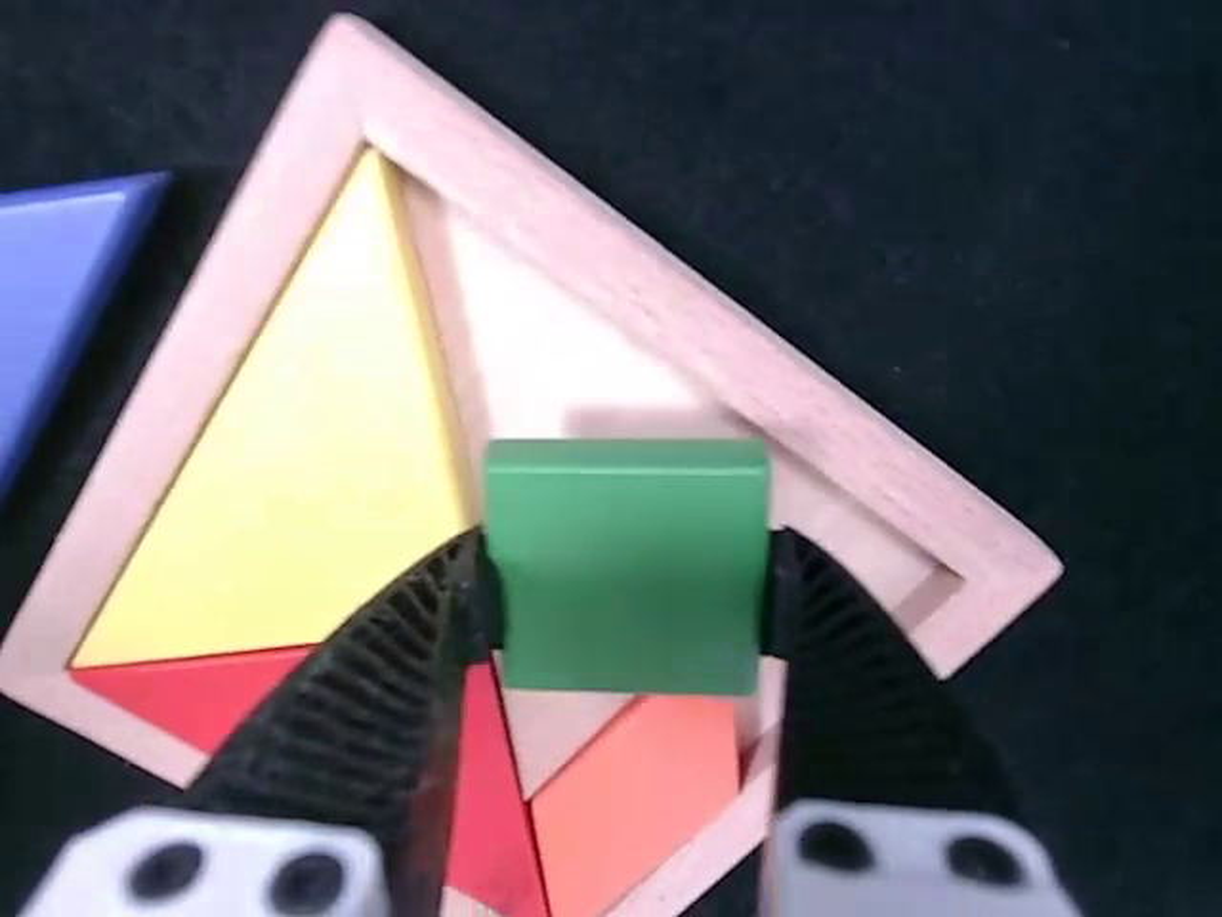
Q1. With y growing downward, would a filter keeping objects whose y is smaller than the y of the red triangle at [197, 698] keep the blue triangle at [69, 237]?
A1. Yes.

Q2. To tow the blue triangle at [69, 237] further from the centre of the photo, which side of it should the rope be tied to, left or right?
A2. Left.

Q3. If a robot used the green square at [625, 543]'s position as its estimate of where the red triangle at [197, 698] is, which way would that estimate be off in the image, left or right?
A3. Right.

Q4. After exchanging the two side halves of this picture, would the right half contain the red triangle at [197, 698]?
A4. Yes.

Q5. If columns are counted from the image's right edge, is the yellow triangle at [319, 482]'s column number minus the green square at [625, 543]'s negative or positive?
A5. Positive.

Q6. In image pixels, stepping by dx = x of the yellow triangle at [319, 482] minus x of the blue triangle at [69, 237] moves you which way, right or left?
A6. Right.

